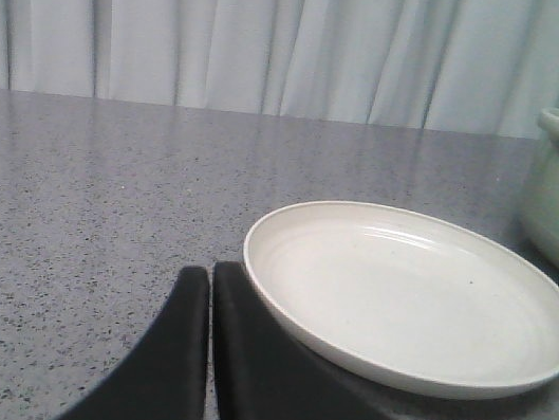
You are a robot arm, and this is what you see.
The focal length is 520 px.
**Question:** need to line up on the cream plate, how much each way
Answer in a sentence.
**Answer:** The horizontal and vertical correction to target the cream plate is 13.3 centimeters to the right and 13.0 centimeters down.

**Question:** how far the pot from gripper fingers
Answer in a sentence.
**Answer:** The straight-line distance between the gripper tips and the pot is 36.3 centimeters.

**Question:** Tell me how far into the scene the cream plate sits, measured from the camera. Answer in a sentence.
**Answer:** Measured from the camera, the cream plate is 33.5 centimeters away.

